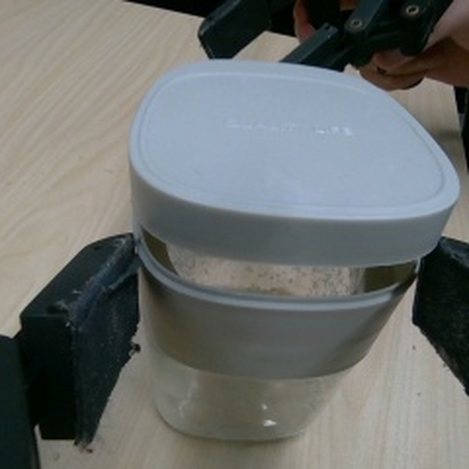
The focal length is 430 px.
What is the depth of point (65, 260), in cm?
21.7
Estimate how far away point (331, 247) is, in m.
0.07
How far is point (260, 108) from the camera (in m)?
0.10
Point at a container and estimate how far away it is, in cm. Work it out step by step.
Location: (296, 182)
Edge pixels: (139, 250), (428, 250)
Apparent size = 428 - 139 = 289 px
Physical size ≈ 5.6 cm
Depth = focal length × physical size / apparent size = 430 × 5.6 / 289 = 8.3 cm
